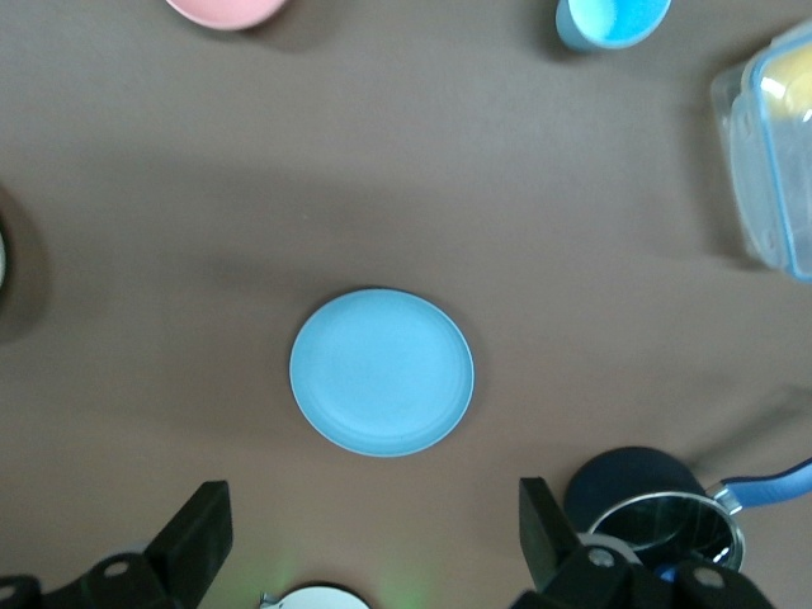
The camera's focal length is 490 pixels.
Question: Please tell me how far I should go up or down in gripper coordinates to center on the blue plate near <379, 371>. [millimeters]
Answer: Down 58 mm.

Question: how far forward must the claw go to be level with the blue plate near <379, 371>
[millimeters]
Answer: 387 mm.

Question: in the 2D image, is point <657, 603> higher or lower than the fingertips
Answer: Lower.

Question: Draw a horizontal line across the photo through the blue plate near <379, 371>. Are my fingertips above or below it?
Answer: Below.

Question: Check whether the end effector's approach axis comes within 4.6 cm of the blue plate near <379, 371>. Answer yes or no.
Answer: No.

